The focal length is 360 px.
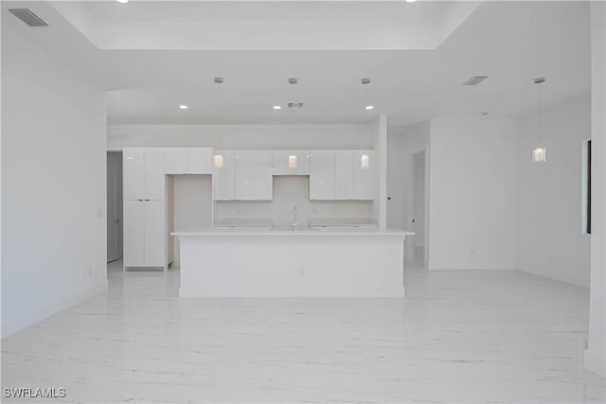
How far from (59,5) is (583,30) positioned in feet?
15.7

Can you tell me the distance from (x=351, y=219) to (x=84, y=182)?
4.89 m

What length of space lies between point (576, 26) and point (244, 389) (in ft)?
13.7

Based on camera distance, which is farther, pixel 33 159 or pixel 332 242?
pixel 332 242

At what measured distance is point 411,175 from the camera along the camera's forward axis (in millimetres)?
8516

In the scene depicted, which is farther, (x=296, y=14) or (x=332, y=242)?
(x=332, y=242)

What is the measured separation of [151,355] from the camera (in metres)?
3.02

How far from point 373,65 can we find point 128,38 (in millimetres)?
2724

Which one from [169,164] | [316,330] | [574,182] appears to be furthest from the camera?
[169,164]

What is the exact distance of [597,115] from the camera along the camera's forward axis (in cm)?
265

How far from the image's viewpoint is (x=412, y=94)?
546 cm

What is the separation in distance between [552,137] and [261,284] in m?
5.49

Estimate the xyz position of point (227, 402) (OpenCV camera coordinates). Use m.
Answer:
(-0.49, 1.29, 2.32)

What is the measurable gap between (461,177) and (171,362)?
6.18 m

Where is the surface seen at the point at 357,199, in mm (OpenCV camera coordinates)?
(1090, -57, 7215)

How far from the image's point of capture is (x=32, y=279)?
12.2ft

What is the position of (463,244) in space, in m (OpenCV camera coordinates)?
(3.15, 0.84, 7.07)

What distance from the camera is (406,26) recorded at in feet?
12.6

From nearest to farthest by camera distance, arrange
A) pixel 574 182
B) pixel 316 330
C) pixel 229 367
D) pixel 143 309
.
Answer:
1. pixel 229 367
2. pixel 316 330
3. pixel 143 309
4. pixel 574 182

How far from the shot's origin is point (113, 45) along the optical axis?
12.5ft

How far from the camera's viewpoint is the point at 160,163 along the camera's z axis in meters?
6.86

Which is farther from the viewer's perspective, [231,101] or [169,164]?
[169,164]

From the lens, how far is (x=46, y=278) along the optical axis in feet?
13.0
